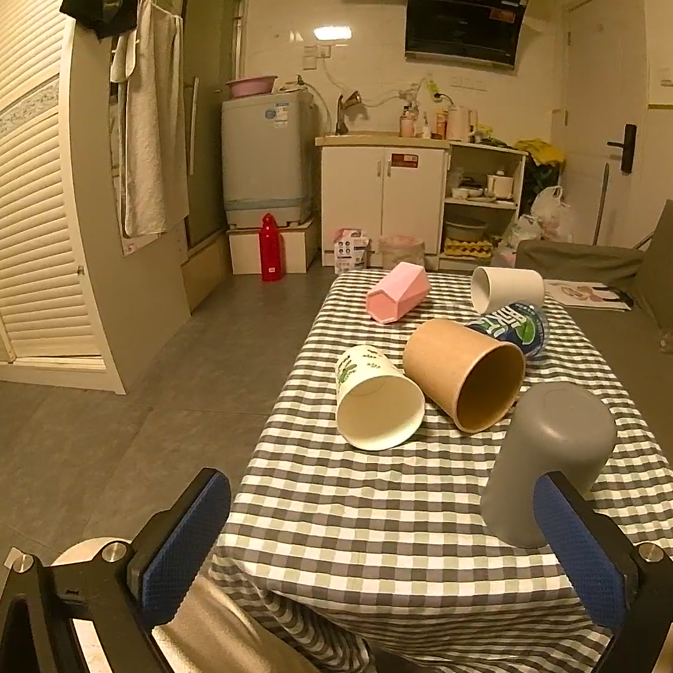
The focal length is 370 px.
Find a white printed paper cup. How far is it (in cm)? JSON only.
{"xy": [377, 399], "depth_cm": 28.5}
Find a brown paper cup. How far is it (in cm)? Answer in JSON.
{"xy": [465, 374], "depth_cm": 28.4}
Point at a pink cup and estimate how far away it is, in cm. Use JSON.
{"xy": [398, 300], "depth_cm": 46.5}
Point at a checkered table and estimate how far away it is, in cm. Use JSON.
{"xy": [395, 511], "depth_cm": 24.9}
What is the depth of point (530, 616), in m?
0.204
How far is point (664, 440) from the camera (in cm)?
58.8
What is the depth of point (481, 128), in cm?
196.2
